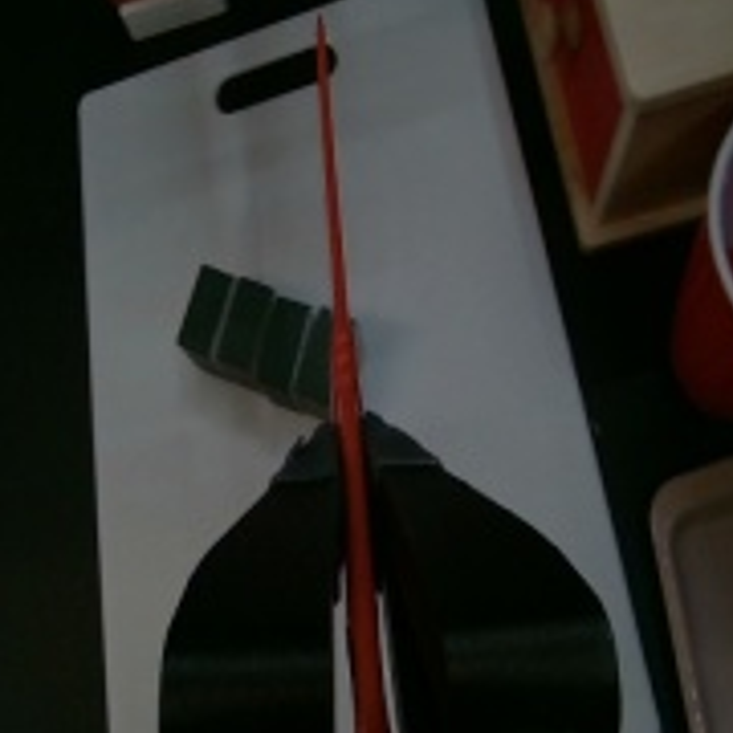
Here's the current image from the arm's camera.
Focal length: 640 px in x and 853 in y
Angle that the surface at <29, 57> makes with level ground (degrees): 0
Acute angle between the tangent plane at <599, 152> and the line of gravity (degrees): 3
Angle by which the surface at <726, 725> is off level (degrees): 1
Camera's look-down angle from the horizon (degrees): 69
